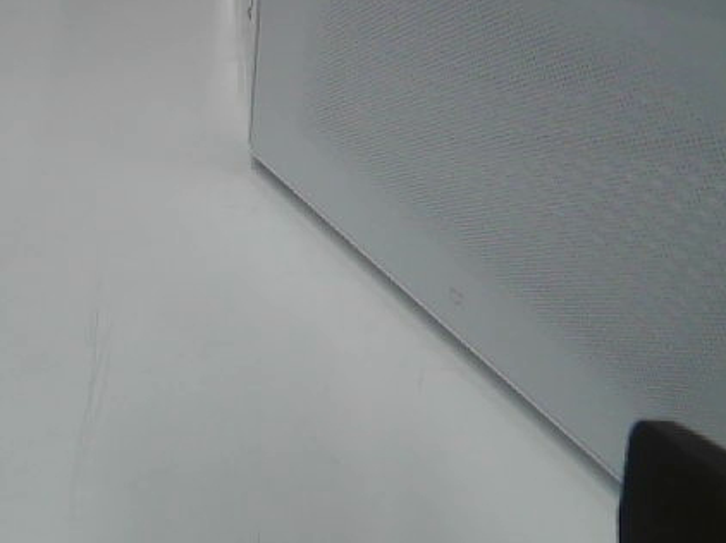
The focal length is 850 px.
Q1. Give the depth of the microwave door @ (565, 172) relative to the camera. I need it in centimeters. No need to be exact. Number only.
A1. 37

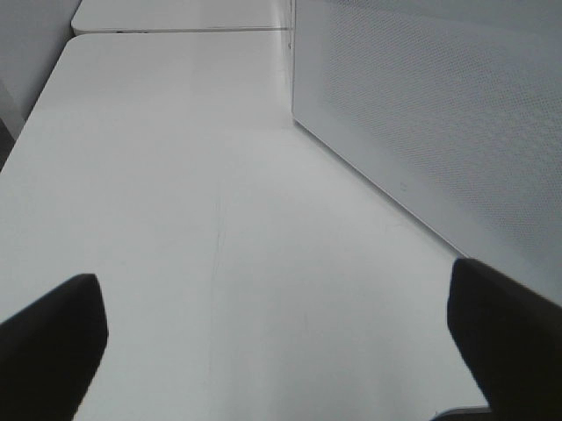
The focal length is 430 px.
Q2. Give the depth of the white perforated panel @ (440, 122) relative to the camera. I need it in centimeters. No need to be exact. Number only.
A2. 36

